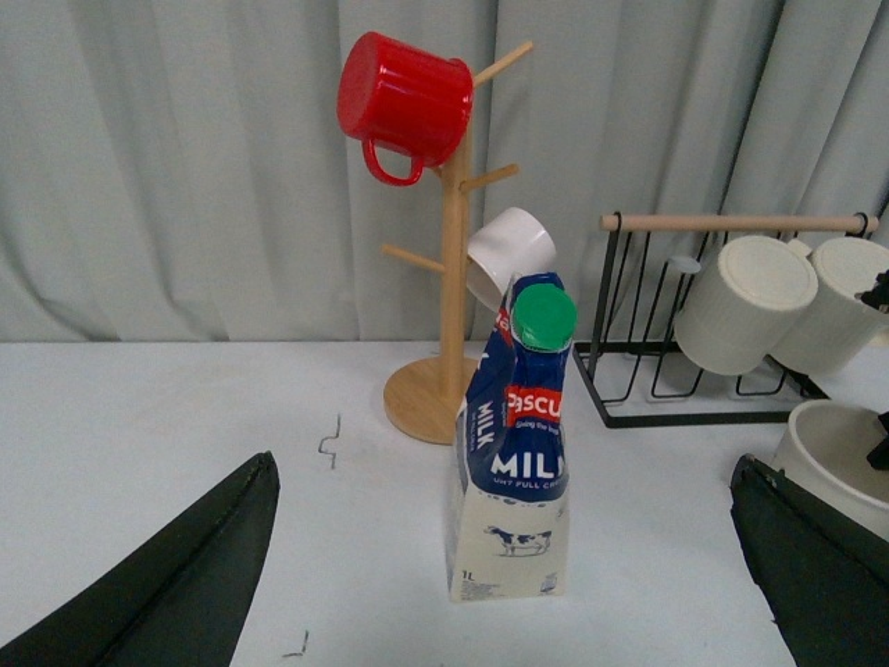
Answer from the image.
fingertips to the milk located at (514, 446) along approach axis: 13.1 centimetres
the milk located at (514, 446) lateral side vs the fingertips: right
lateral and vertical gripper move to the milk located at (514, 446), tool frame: right 2.5 centimetres; down 11.0 centimetres
